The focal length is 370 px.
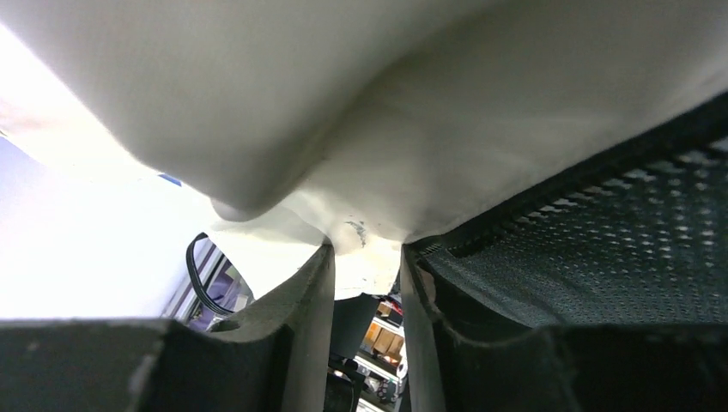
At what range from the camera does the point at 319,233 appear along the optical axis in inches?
6.61

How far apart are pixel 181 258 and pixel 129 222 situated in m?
0.122

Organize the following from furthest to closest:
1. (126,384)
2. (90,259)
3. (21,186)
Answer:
1. (90,259)
2. (21,186)
3. (126,384)

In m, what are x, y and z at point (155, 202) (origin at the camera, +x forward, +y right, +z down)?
(0.496, -0.288, -0.006)

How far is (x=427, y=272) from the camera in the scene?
0.111 meters

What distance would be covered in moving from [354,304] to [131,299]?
1.329ft

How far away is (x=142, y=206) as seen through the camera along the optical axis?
478 mm

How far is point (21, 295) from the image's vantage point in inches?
15.19

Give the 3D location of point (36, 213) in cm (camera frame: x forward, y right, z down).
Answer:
(37.0, -33.6, 0.6)

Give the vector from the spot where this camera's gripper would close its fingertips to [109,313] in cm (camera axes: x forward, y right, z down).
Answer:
(33.8, -34.4, 12.3)

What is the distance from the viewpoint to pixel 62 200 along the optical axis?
38.8cm

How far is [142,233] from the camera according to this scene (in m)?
0.492

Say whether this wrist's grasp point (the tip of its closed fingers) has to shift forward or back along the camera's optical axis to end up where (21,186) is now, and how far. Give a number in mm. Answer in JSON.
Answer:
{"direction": "forward", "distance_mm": 201}

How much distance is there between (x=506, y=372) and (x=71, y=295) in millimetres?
548

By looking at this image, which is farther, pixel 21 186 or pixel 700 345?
pixel 21 186

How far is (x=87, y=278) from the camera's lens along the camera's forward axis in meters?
0.445

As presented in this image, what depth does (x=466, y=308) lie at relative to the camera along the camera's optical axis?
84mm

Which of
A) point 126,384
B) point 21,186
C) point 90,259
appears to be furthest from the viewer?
point 90,259

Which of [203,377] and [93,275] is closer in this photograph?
[203,377]

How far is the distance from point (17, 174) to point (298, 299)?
0.407m

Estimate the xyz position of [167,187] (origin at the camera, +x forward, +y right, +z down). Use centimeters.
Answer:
(50.5, -27.7, -2.7)

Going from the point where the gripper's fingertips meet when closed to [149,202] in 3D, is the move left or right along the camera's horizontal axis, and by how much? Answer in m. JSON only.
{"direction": "left", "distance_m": 0.289}

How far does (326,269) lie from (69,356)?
0.290 feet

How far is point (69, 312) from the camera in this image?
0.439 metres

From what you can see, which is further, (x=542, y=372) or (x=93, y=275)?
(x=93, y=275)

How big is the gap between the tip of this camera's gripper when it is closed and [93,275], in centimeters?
45.7

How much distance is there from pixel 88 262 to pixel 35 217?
0.087 metres
